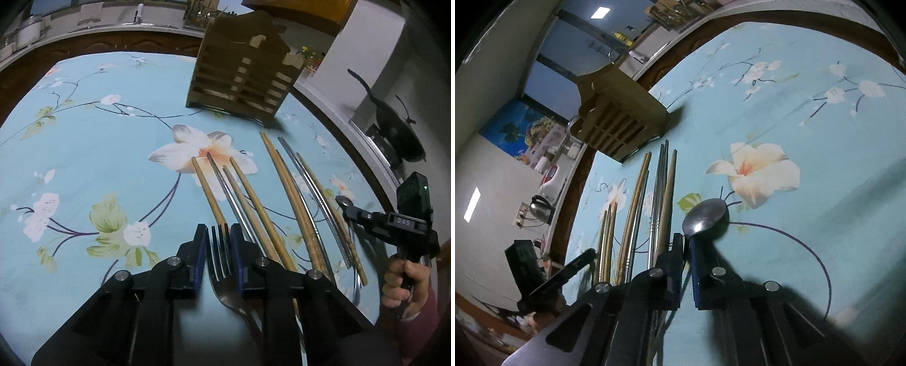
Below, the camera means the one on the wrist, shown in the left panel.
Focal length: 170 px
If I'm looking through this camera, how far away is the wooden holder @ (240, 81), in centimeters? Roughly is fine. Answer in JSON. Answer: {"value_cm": 21}
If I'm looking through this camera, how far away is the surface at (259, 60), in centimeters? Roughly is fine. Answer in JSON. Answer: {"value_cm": 18}
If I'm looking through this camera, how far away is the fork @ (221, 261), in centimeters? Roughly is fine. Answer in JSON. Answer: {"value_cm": 12}
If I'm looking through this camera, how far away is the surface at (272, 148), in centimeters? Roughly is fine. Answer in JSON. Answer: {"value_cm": 23}
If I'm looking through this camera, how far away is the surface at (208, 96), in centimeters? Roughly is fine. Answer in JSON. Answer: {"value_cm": 23}
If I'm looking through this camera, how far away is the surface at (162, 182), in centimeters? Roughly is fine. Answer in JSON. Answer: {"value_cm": 14}
